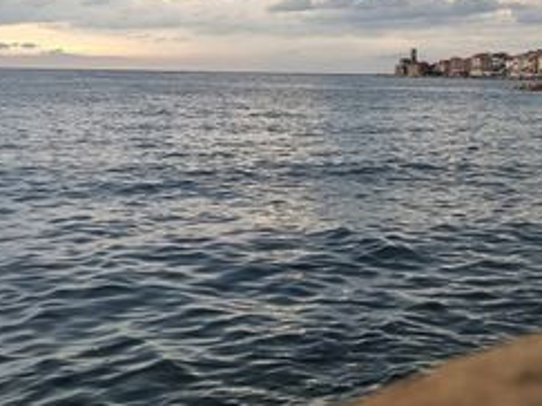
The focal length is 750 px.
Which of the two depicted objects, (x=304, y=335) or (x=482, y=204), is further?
(x=482, y=204)

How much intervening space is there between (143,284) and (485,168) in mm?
22293

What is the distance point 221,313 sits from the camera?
42.3 feet

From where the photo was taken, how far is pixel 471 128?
5900 centimetres

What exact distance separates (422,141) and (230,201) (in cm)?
2576

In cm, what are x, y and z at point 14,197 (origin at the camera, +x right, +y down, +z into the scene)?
(-844, -25, 2520)

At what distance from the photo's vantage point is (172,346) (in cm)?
1127

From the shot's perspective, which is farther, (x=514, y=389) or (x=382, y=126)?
(x=382, y=126)

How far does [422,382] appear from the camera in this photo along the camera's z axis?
287cm

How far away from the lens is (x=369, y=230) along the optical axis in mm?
19820

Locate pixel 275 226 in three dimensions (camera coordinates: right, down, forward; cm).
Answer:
(14, 59, 2052)

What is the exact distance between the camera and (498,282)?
48.0 ft

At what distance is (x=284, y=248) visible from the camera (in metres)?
17.8

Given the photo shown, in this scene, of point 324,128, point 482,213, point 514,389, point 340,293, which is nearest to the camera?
point 514,389

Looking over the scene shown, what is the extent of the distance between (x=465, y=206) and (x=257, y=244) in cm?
812

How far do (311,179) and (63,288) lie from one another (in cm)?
1643

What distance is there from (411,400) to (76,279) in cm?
1309

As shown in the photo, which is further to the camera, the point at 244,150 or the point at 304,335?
the point at 244,150

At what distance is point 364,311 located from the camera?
42.4 ft

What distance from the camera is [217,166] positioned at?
3414 cm

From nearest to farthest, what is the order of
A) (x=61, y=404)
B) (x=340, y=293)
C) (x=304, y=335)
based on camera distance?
1. (x=61, y=404)
2. (x=304, y=335)
3. (x=340, y=293)

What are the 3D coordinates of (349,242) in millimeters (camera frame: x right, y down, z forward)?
(1915, 912, 18406)

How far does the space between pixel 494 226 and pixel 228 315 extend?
9991mm
